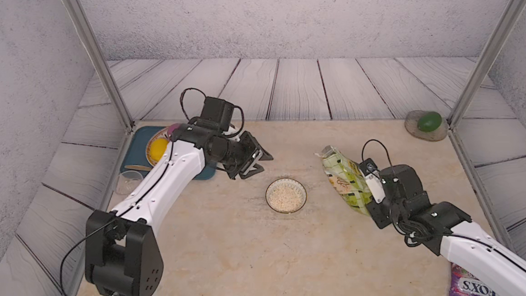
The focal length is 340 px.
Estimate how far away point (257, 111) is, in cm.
124.0
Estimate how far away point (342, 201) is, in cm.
92.5
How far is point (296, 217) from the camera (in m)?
0.99
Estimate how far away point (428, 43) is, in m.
1.04
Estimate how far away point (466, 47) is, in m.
1.05
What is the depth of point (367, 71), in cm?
111.4
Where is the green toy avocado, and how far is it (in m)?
(428, 122), 1.171 m
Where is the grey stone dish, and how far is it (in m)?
(411, 121), 1.220 m
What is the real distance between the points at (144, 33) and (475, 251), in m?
0.97
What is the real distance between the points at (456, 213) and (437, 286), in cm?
37.9
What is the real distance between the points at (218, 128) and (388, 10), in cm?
62.0
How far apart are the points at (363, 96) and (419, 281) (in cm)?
60.7
